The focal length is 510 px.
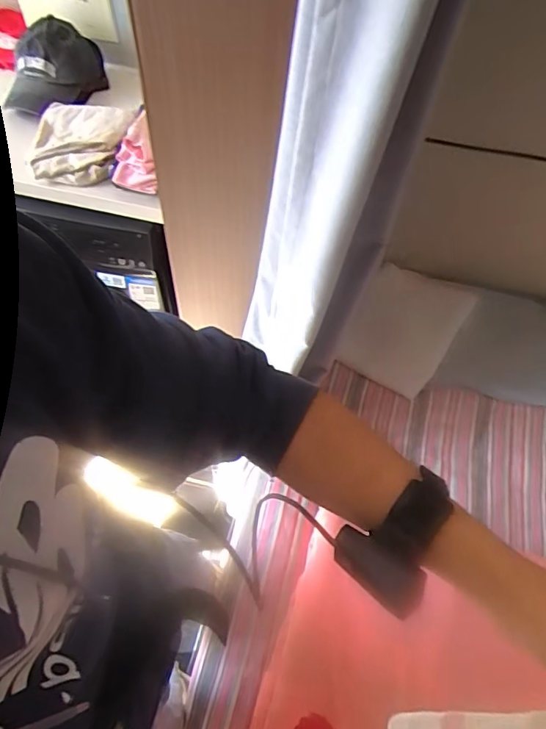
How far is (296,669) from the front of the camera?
0.834 metres

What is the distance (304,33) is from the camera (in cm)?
60.2

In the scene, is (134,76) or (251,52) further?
(134,76)

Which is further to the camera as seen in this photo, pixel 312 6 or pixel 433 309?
pixel 433 309

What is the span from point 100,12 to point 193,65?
48.1 centimetres

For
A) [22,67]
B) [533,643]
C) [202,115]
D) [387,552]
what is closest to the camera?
[533,643]

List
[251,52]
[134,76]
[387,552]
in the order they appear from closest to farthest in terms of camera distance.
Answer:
[387,552] < [251,52] < [134,76]

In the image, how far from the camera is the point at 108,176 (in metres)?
0.939

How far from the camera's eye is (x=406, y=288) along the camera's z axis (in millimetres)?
1308

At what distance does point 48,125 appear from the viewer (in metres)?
0.982

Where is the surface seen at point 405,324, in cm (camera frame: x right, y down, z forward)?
(33.5, -10.1, 127.9)

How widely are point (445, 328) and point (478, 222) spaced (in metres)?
0.264

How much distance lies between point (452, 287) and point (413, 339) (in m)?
0.170

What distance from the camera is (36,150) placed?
967 millimetres

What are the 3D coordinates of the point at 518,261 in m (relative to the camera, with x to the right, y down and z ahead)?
(0.577, -0.241, 1.191)

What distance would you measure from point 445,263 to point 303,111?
2.430ft

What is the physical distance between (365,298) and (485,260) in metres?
0.297

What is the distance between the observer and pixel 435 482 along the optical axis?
14.89 inches

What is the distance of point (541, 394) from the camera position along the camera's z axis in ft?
3.960

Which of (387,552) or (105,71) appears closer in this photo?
(387,552)

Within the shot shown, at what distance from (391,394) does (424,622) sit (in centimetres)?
52.6

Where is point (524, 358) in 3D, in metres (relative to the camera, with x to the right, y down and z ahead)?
(0.613, -0.013, 1.234)

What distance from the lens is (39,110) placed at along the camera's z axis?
3.296ft
